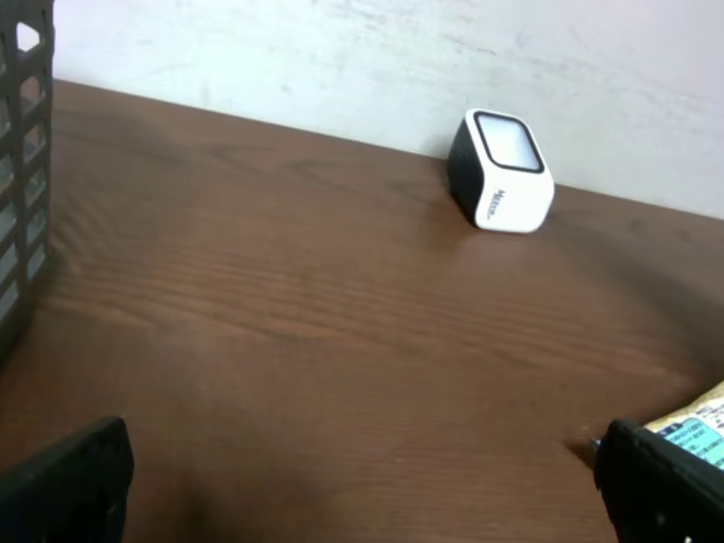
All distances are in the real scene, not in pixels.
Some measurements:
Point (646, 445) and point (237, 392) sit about 237 mm from each other.
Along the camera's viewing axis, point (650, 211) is 692 mm out.
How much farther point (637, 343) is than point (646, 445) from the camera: 350 mm.
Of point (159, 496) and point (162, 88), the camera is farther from point (162, 88).
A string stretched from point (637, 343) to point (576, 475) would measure 180 mm.
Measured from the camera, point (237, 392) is 281 mm away.
